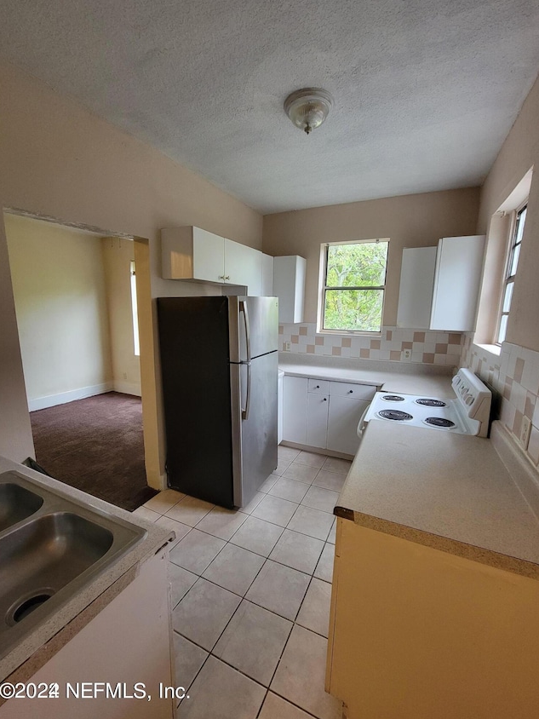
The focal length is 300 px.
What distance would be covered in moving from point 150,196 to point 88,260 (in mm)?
3295

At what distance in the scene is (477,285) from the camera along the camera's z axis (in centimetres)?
227

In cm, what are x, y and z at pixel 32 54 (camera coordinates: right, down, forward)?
(-100, -129, 129)

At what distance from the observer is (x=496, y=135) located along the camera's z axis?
1.80 m

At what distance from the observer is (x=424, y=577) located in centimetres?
90

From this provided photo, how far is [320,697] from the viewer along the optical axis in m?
1.20

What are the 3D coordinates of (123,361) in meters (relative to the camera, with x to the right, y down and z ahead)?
(-2.44, 0.04, 5.06)

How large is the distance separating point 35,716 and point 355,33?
85.4 inches

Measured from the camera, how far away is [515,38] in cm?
116

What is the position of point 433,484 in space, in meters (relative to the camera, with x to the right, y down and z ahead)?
(0.62, 0.47, 1.14)

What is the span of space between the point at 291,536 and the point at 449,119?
104 inches

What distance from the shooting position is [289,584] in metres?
1.66

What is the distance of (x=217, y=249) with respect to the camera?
2.39 metres

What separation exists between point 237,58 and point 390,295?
227 cm

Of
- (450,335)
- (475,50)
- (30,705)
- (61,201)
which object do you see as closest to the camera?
(30,705)

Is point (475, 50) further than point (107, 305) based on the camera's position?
No

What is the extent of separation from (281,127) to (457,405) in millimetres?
2032

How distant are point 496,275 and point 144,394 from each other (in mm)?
2670

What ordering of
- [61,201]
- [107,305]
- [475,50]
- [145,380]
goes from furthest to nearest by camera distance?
[107,305] > [145,380] > [61,201] > [475,50]

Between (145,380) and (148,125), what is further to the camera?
(145,380)

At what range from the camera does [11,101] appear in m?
1.38

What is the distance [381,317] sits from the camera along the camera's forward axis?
3.08m

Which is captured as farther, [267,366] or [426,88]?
[267,366]
